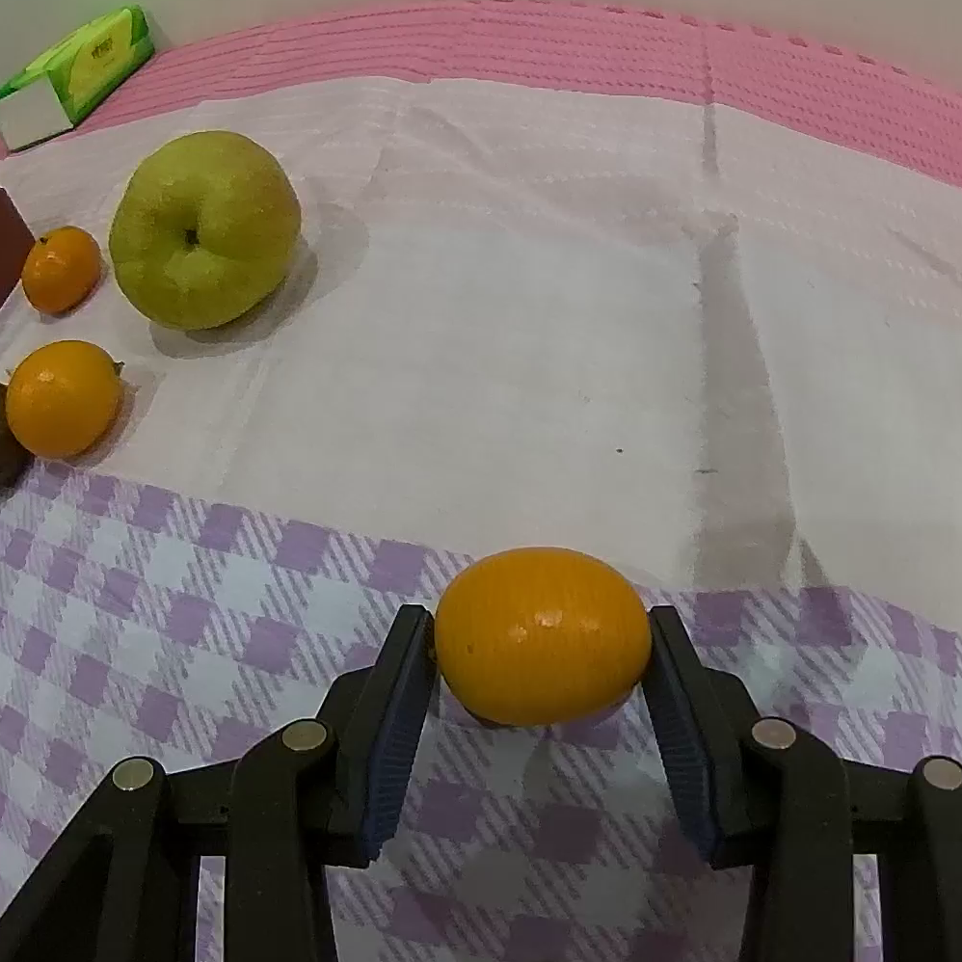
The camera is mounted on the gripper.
<question>Asked which side of the smooth round orange fruit near (541,631) the green apple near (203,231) is on, which answer would be a lie, left or right?
a: right b: left</question>
<answer>a: right</answer>
<question>To have a horizontal scan of the image reach the smooth round orange fruit near (541,631) only after the green apple, should it begin at the right or left edge?
a: right b: left</question>
<answer>b: left</answer>
<question>If the image is revealed gradually from the bottom up, which of the green apple or the smooth round orange fruit near (541,631) appears first?
a: the smooth round orange fruit b: the green apple</question>
<answer>a: the smooth round orange fruit</answer>
